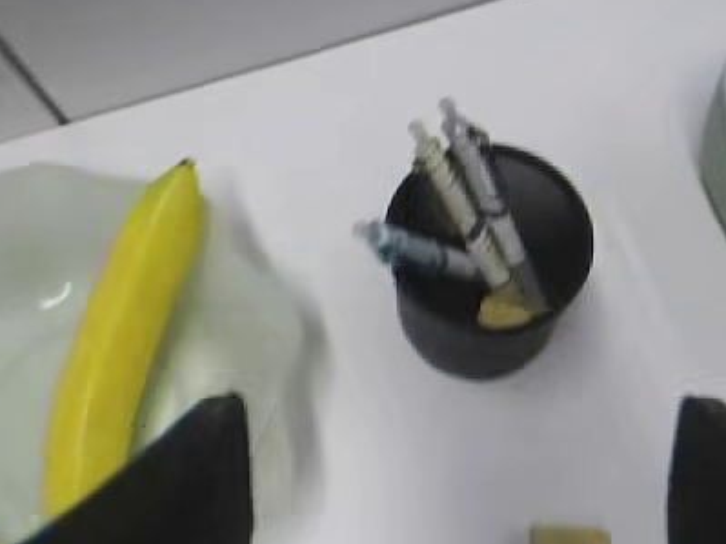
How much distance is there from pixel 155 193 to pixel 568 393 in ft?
0.687

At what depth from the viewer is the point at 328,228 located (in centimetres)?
45.7

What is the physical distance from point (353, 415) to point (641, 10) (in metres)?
0.271

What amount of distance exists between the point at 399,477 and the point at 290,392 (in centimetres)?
6.5

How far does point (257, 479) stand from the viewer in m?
0.384

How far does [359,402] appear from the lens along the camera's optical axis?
1.407 feet

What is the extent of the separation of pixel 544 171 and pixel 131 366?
0.647 ft

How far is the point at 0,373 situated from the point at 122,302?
0.093 m

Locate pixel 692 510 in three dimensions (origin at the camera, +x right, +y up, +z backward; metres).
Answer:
(0.040, -0.029, -0.108)

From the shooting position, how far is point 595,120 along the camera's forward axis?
463 mm

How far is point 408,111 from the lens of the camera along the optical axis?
47.4cm

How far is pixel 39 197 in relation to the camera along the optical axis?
42.2 centimetres

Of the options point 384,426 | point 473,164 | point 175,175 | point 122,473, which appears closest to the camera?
point 122,473

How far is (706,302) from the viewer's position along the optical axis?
16.89 inches

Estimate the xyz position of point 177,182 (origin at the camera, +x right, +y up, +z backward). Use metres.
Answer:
(-0.079, 0.038, -0.389)

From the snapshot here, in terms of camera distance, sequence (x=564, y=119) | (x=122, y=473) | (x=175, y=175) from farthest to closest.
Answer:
(x=564, y=119) > (x=175, y=175) > (x=122, y=473)

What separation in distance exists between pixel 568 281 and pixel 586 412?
0.097m

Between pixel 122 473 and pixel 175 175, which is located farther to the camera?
pixel 175 175

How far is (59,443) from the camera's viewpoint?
15.63 inches

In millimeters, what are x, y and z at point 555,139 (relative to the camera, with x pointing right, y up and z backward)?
(102, 70, -462)

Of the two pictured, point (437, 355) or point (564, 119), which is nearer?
point (437, 355)

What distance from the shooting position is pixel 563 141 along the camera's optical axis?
46.2cm

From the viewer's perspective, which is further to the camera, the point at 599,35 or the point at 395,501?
the point at 599,35
